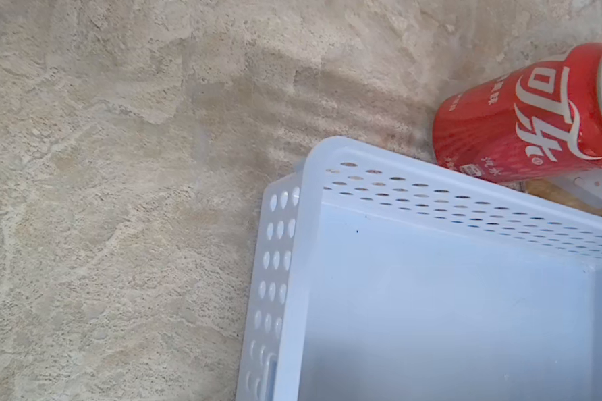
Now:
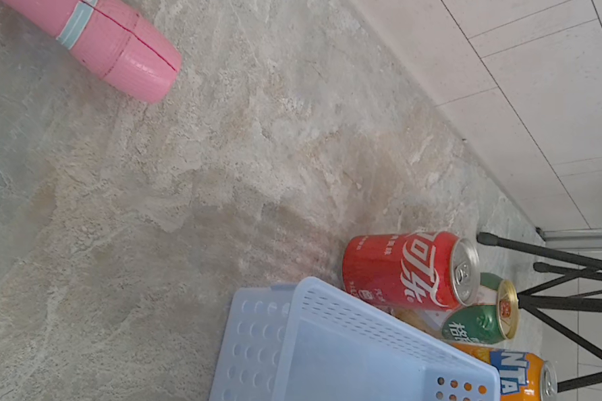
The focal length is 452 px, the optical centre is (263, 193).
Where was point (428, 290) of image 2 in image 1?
[564, 138]
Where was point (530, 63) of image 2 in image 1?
out of view
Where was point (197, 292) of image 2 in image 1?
[211, 195]
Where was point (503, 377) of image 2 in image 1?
out of view
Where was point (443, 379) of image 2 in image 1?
out of view
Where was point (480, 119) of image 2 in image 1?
out of view
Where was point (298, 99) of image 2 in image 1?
out of view
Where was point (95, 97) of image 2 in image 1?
out of view
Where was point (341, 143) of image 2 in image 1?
out of view
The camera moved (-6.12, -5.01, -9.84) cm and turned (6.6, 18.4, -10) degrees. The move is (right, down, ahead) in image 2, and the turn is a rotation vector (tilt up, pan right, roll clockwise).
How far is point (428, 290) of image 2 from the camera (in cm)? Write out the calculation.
Same point in image 1: (564, 138)
Lens distortion: small, but non-square pixels can throw off triangulation
Estimated depth ≈ 37.1 cm
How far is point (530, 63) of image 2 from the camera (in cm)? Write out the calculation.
Same point in image 1: out of view, so can't triangulate
Estimated depth ≈ 53.6 cm
